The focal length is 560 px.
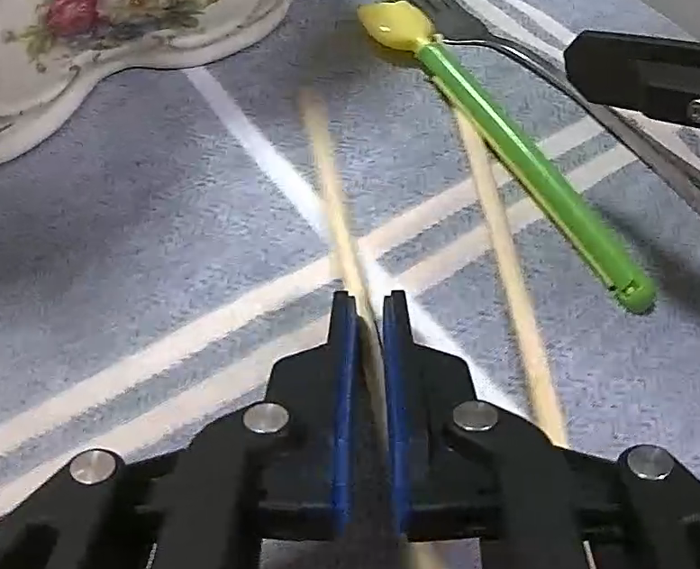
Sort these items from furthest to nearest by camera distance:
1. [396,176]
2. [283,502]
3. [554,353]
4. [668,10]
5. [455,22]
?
1. [668,10]
2. [455,22]
3. [396,176]
4. [554,353]
5. [283,502]

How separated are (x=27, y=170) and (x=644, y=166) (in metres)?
0.201

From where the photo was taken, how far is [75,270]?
0.140 metres

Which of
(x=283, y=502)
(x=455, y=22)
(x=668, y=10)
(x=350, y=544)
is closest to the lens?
(x=283, y=502)

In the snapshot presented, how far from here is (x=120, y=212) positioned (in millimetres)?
149

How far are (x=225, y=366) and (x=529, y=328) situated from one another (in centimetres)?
7.4

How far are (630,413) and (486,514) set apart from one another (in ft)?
0.235

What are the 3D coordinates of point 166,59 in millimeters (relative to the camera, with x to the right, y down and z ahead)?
(-65, -75, 173)

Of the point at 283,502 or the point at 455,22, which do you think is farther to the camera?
the point at 455,22

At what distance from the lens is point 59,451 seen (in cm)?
11.7

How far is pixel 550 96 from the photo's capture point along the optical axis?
17.3cm

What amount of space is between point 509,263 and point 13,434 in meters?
0.135

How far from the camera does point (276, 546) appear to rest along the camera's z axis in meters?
0.111

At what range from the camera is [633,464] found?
7.1 cm

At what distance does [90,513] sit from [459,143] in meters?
0.141

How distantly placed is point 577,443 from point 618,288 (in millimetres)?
44

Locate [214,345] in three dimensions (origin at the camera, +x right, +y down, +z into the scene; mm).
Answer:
(-32, 16, 132)

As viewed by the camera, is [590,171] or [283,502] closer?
[283,502]

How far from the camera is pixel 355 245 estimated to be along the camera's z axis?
14.6cm

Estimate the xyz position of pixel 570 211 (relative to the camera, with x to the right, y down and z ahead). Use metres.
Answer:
(0.062, -0.019, 0.146)

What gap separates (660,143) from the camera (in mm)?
163

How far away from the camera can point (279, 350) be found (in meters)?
0.132
